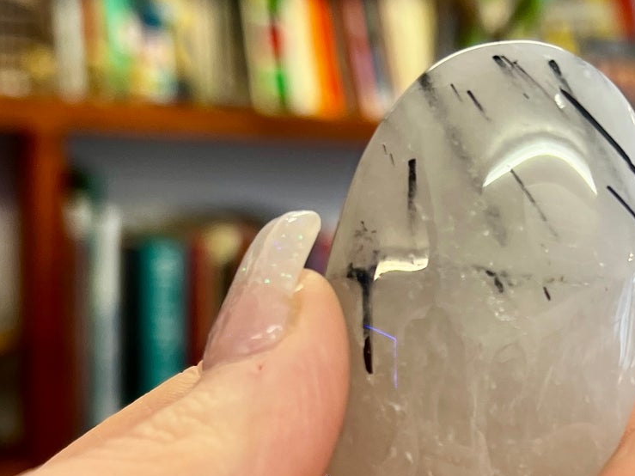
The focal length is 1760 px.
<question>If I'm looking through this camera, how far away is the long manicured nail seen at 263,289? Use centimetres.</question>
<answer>~20.0 cm.</answer>
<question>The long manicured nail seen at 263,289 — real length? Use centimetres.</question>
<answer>~2.1 cm.</answer>
